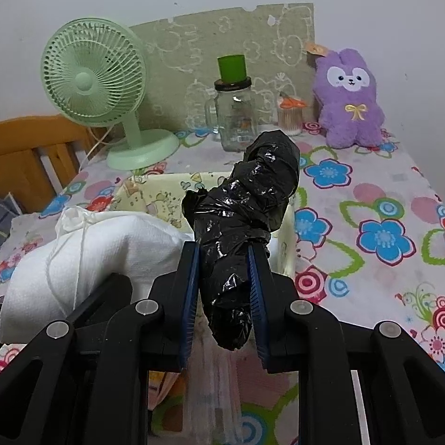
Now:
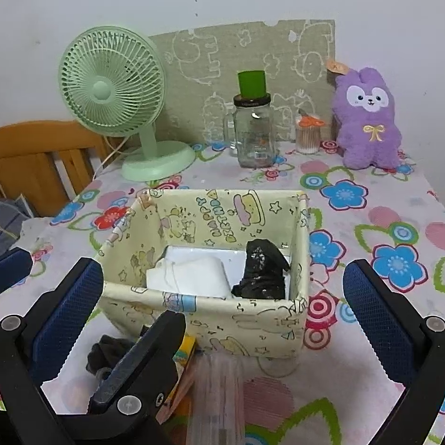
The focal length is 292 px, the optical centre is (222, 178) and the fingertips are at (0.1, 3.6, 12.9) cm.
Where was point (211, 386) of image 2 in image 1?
[205, 365]
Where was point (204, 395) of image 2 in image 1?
[198, 374]
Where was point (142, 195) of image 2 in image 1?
[127, 182]
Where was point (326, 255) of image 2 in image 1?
[312, 231]
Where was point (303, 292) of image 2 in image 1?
[289, 269]
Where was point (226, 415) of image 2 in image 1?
[221, 393]
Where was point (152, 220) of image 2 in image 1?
[138, 206]
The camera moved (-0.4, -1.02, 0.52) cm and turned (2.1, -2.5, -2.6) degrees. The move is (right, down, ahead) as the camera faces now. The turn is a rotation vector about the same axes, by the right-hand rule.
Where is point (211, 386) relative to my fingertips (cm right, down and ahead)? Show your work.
Match in image 1: (205, 365)
Lens distortion: too large to triangulate
Depth ≈ 20.4 cm
Right of the camera ≈ -0.9 cm
Down from the camera ≈ 17.9 cm
Offset = (right, down, depth) − fingertips = (-0.9, 17.9, 20.4) − (0.1, 3.6, 12.9) = (-1.0, 14.3, 7.5) cm
Between the fingers? no
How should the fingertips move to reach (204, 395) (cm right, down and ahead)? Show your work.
Match in image 1: (198, 374)
Lens distortion: too large to triangulate
Depth ≈ 19.6 cm
Right of the camera ≈ -1.6 cm
Down from the camera ≈ 18.4 cm
Offset = (right, down, depth) − fingertips = (-1.6, 18.4, 19.6) − (0.1, 3.6, 12.9) = (-1.7, 14.8, 6.7) cm
Between the fingers? no
